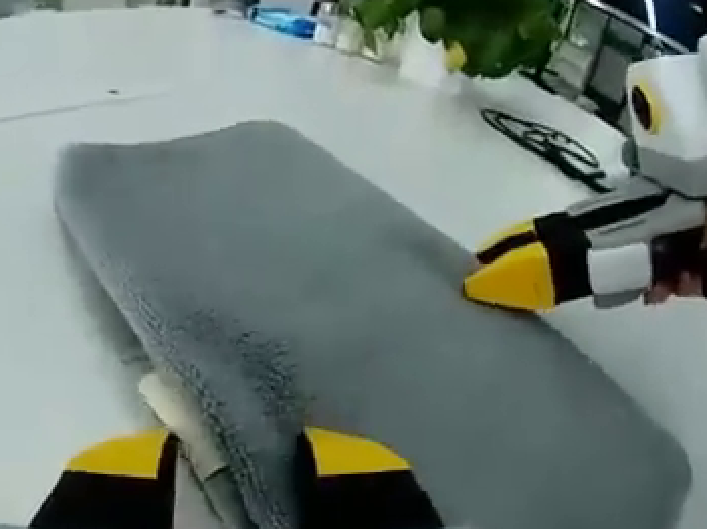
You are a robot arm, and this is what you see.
Which has the larger depth value, the point at (342, 178) or the point at (25, 291)?

the point at (342, 178)

Estimate the camera's range to the point at (479, 170). (in inches)

about 16.7 inches

How far away does the point at (352, 293) sit from the point where this was shot? (in inches)

about 7.0 inches

